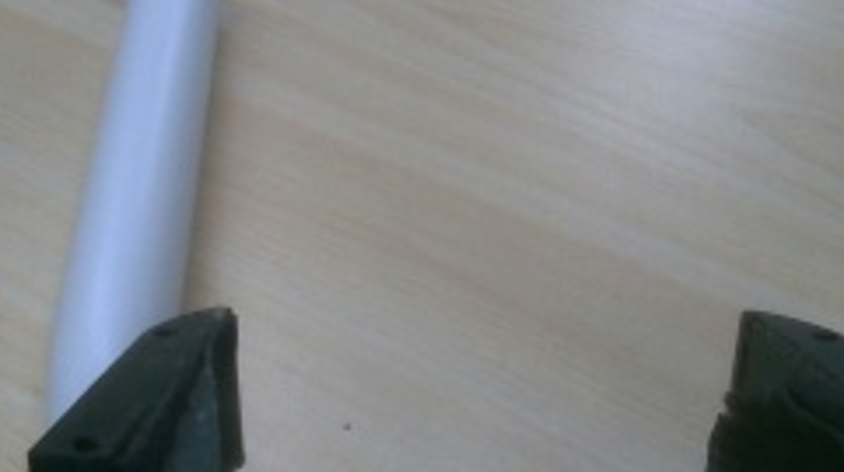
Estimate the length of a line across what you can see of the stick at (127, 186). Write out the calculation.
Actual size ≈ 2.4 cm
Edge pixels: (89, 178), (195, 201)
Size in the image = √((195 - 89)² + (201 - 178)²) = 108 px
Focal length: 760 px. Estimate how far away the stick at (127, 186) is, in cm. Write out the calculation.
Depth = focal length · actual size / size in the image = 760 · 2.4 / 108 = 16.9 cm
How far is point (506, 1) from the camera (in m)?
0.239
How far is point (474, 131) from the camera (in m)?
0.207
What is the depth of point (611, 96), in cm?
21.5
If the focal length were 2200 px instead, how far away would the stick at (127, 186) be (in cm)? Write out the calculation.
Depth = focal length · actual size / size in the image = 2200 · 2.4 / 108 = 48.9 cm
